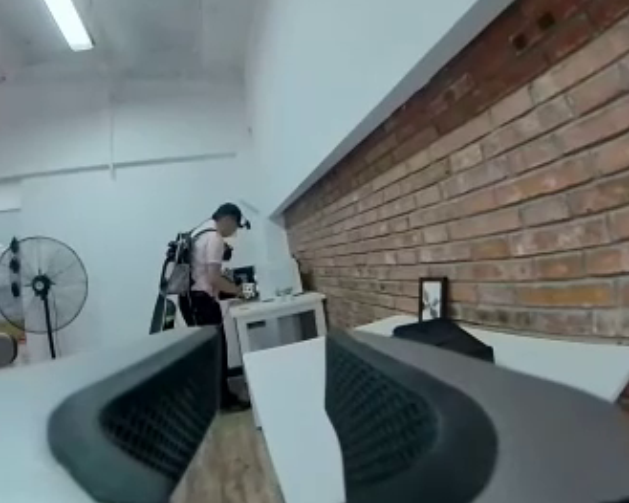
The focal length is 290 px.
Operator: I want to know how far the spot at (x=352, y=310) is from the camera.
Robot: 1528 millimeters
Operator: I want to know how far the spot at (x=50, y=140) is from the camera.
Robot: 2042 millimeters
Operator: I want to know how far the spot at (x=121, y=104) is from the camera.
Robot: 2297 millimeters
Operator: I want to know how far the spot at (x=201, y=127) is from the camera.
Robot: 2573 millimeters
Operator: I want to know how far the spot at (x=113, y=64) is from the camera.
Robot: 2070 millimeters
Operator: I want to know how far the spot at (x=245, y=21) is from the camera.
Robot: 1982 millimeters
